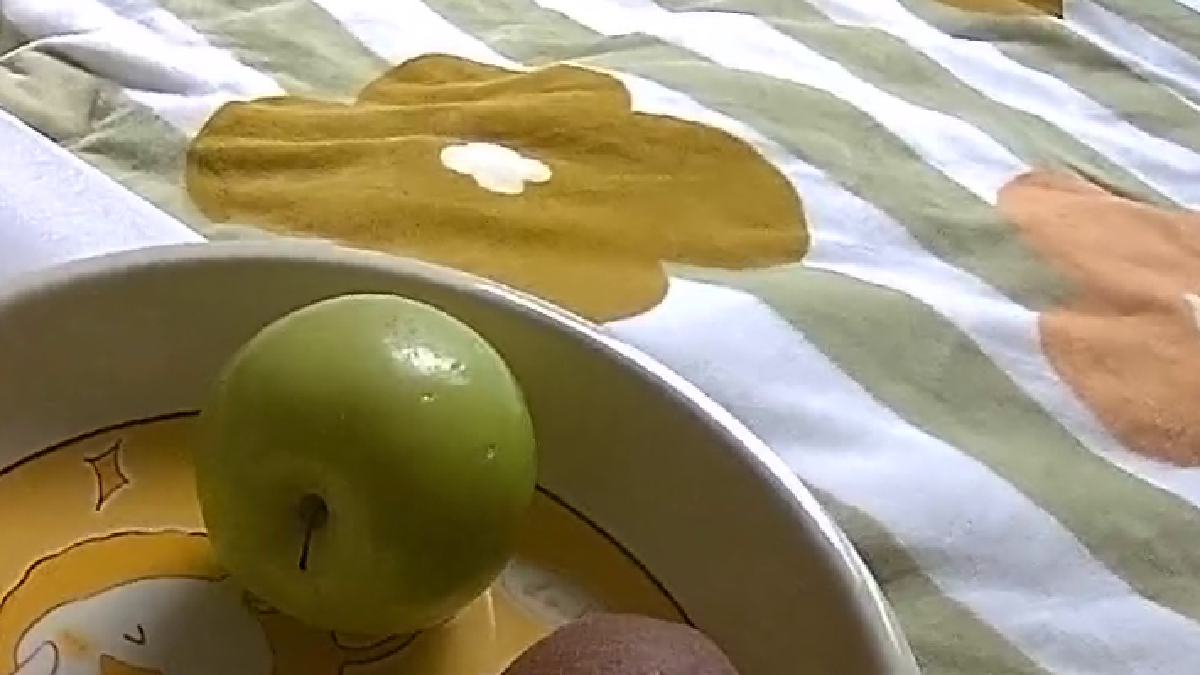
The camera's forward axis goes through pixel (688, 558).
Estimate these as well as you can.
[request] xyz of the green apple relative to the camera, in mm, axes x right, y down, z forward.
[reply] -45, 5, 181
